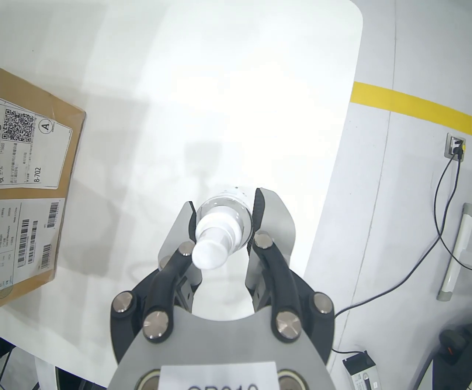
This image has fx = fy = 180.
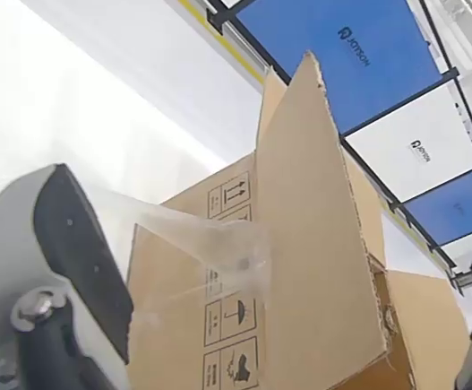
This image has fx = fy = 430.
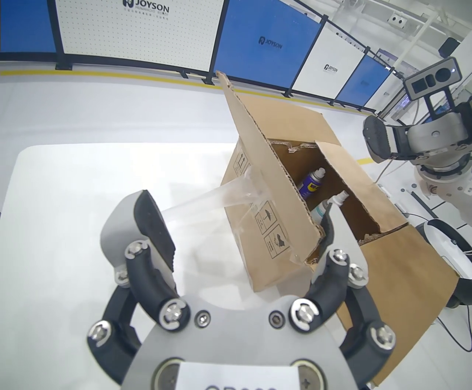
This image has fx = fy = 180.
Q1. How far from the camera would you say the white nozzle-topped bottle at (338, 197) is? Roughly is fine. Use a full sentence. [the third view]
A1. From where the picture was taken, the white nozzle-topped bottle at (338, 197) is about 366 mm away.

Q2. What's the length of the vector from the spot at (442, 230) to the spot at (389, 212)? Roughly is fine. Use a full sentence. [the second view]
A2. A string stretched from the spot at (442, 230) to the spot at (389, 212) would measure 1109 mm.

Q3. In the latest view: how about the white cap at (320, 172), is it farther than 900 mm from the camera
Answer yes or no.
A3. No.

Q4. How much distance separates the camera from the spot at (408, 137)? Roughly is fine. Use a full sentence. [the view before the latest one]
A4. Seen from the camera, the spot at (408, 137) lies at a depth of 3600 mm.

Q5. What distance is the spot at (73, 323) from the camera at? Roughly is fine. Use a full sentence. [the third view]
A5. Seen from the camera, the spot at (73, 323) lies at a depth of 216 mm.

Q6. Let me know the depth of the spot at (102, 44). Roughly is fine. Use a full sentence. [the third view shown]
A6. The range from the camera to the spot at (102, 44) is 1527 mm.

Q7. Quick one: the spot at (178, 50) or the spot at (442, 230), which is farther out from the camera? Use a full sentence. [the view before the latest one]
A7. Checking the spot at (442, 230) against the spot at (178, 50), the farther from the camera turns out to be the spot at (442, 230).

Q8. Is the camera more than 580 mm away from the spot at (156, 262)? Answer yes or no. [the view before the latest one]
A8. No.

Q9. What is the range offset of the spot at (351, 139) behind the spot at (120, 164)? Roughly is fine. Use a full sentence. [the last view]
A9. The spot at (351, 139) is more remote from the camera than the spot at (120, 164) by 2513 mm.

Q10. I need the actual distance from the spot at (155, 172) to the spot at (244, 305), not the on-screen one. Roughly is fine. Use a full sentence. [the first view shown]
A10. The actual distance between the spot at (155, 172) and the spot at (244, 305) is close to 196 mm.

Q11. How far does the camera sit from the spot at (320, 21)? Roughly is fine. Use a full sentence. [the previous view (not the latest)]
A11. In camera coordinates, the spot at (320, 21) has a depth of 2649 mm.

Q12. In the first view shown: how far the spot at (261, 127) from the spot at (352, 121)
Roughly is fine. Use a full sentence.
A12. The spot at (261, 127) and the spot at (352, 121) sit about 862 mm from each other.

